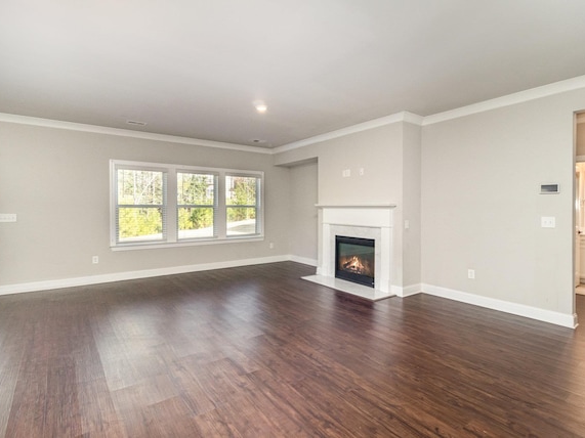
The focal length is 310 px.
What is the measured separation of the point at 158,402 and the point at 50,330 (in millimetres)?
2093

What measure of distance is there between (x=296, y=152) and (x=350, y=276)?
2967 millimetres

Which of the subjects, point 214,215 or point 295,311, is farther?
point 214,215

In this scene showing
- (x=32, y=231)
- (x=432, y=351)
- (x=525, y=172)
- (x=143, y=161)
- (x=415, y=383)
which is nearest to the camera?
(x=415, y=383)

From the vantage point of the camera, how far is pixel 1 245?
4.52m

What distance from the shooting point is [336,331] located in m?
3.37

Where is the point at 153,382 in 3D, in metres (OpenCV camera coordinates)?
(-1.08, 1.26, 2.32)

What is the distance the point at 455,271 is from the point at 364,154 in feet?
7.65

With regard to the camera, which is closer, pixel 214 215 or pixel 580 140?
pixel 580 140

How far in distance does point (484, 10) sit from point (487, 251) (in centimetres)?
309

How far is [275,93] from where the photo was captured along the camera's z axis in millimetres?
3869

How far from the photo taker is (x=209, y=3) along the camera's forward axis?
2.14 m

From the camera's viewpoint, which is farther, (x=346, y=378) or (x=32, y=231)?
(x=32, y=231)

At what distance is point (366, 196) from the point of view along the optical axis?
208 inches

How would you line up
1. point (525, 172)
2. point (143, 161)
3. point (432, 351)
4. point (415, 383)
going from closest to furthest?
point (415, 383) → point (432, 351) → point (525, 172) → point (143, 161)

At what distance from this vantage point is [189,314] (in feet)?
12.5

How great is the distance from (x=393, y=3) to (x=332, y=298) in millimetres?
3643

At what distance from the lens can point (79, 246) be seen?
16.9ft

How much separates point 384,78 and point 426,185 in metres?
2.15

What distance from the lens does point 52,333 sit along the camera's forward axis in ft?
10.4

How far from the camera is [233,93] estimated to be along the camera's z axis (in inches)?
151

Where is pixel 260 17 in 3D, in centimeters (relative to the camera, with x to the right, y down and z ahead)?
(-25, -154, 233)

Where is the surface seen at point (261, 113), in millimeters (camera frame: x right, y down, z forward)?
(-474, -1611, 4624)
